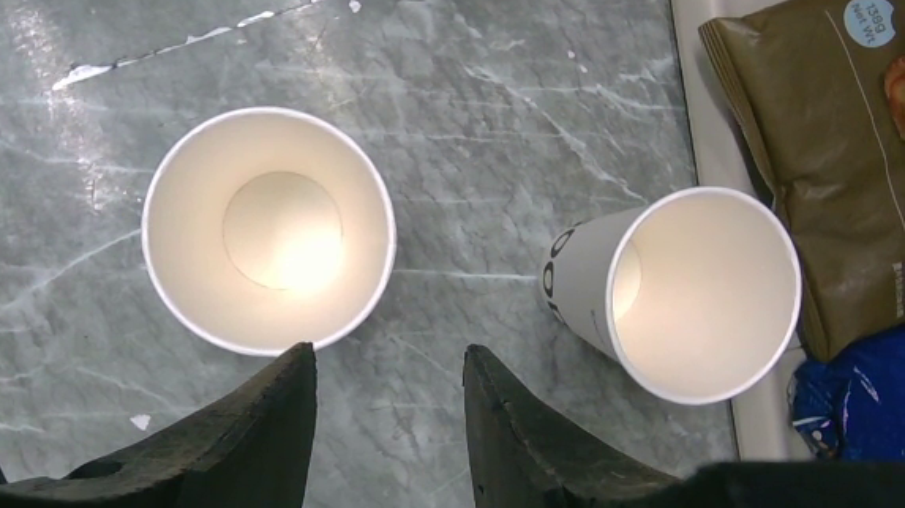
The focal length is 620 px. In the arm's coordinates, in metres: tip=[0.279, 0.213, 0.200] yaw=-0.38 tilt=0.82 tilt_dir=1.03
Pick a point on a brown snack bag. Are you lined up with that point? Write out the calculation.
Brown snack bag: pixel (818, 128)
Going straight down, the gripper lands at: (363, 318)
Error right in the image ≈ 0.231 m
Error up in the image ≈ 0.084 m
Image right, in the arm's axes = (cos(yaw), sin(yaw)) = (cos(-0.38), sin(-0.38)) = (0.929, -0.371)
Image up, in the arm's axes = (-sin(yaw), cos(yaw)) = (0.371, 0.929)
Move = error right * image right + error up * image up = 0.231 * (0.929, -0.371) + 0.084 * (0.371, 0.929) = (0.246, -0.008) m
Goal = tip + move = (0.279, 0.213) + (0.246, -0.008) = (0.525, 0.205) m
Length of the move = sqrt(0.246^2 + (-0.008)^2) = 0.246 m
Lined up (within 0.02 m)? 0.246 >= 0.02, so no
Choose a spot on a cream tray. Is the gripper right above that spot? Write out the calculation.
Cream tray: pixel (716, 2)
Going straight down, the gripper lands at: (363, 318)
Error right in the image ≈ 0.193 m
Error up in the image ≈ 0.153 m
Image right, in the arm's axes = (cos(yaw), sin(yaw)) = (cos(-0.38), sin(-0.38)) = (0.929, -0.371)
Image up, in the arm's axes = (-sin(yaw), cos(yaw)) = (0.371, 0.929)
Move = error right * image right + error up * image up = 0.193 * (0.929, -0.371) + 0.153 * (0.371, 0.929) = (0.236, 0.071) m
Goal = tip + move = (0.279, 0.213) + (0.236, 0.071) = (0.515, 0.284) m
Length of the move = sqrt(0.236^2 + 0.071^2) = 0.246 m
Lined up (within 0.02 m)? 0.246 >= 0.02, so no
